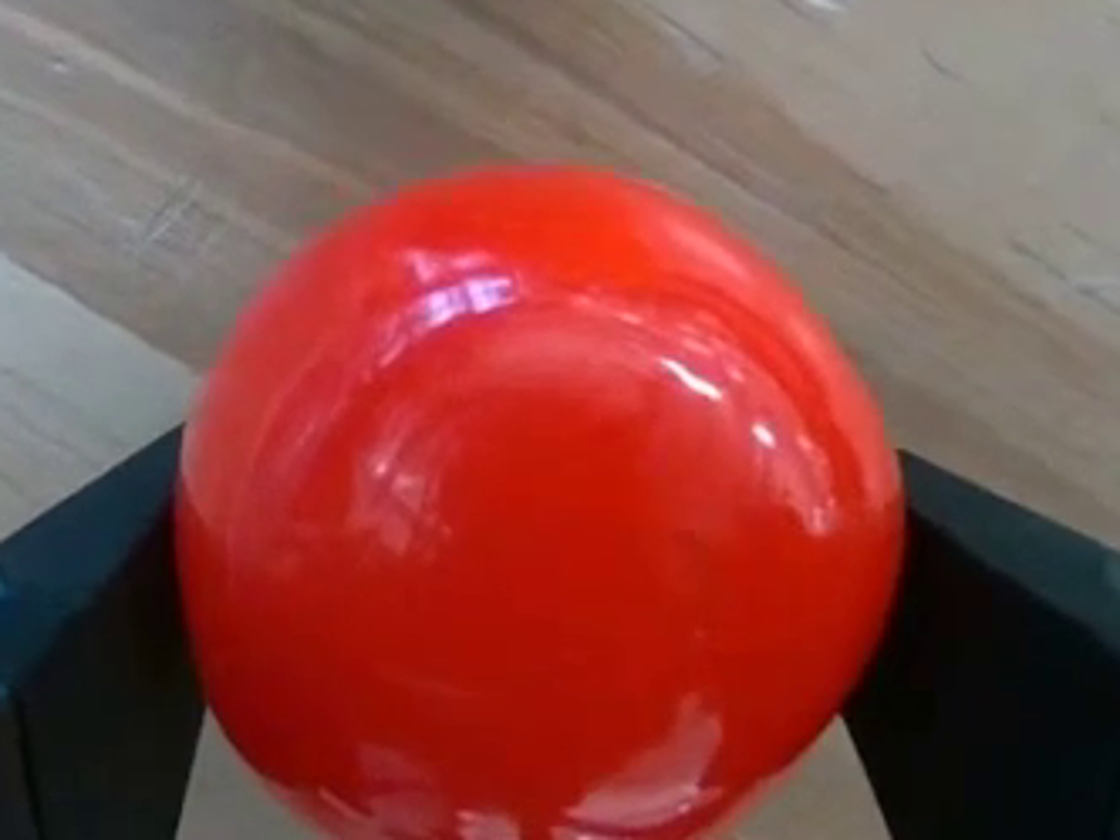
Question: What width must the gripper clear to close on the red ball @ [538, 521]? I need it in cm.
Answer: Approx. 5.2 centimetres.

Question: From where this photo was taken, how far away is the red ball @ [538, 521]? I need it in cm.
Answer: Approx. 7.3 centimetres.

